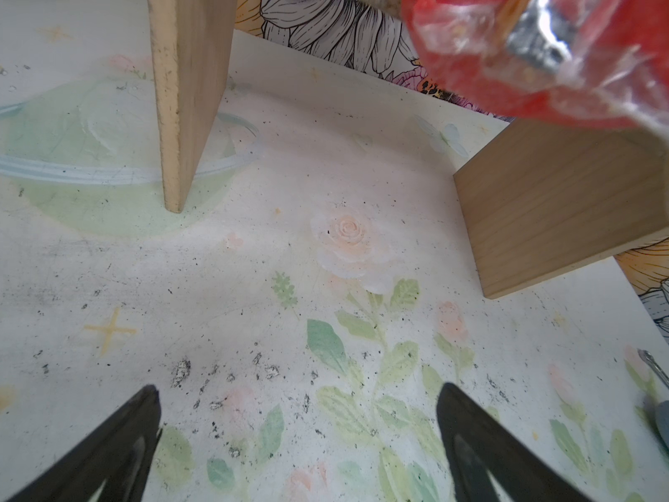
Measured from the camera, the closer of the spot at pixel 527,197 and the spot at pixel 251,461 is the spot at pixel 251,461.
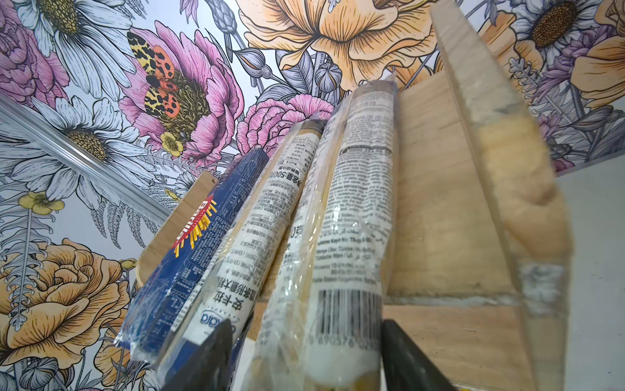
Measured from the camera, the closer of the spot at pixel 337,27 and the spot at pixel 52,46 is the spot at pixel 337,27.
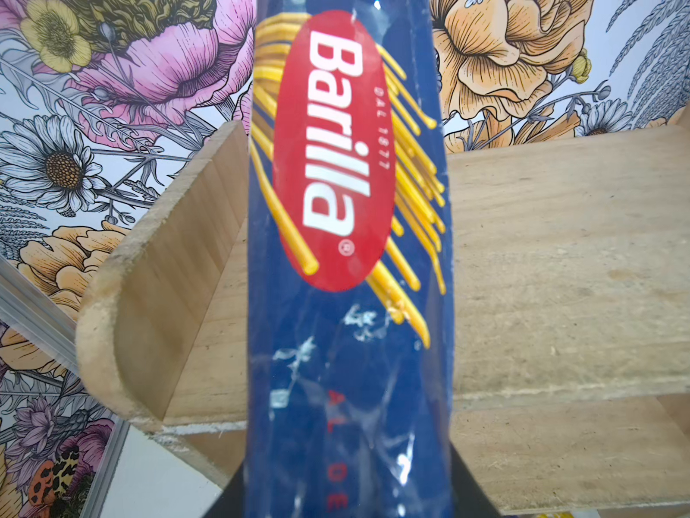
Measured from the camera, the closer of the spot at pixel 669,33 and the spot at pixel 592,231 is the spot at pixel 592,231.
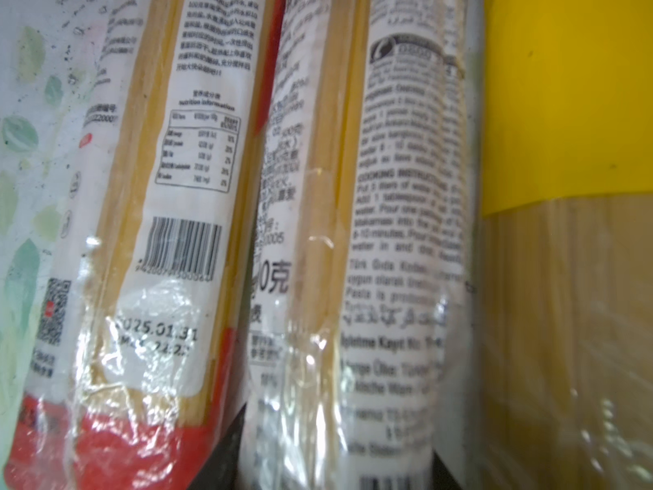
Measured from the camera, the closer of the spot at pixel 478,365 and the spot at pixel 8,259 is the spot at pixel 478,365.
